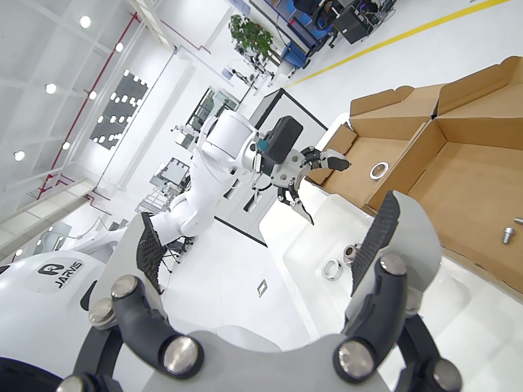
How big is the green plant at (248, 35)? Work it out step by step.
Physical size ≈ 99.7 cm
Edge pixels: (229, 24), (270, 48)
Size in the image = √((270 - 229)² + (48 - 24)²) = 48 px
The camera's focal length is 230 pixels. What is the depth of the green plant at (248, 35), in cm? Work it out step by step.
Depth = focal length · physical size / size in the image = 230 · 99.7 / 48 = 477.7 cm
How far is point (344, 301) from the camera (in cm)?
46.2
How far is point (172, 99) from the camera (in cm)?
537.5
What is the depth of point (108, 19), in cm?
406.9
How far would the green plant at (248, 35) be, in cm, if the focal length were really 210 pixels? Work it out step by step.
Depth = focal length · physical size / size in the image = 210 · 99.7 / 48 = 436.2 cm
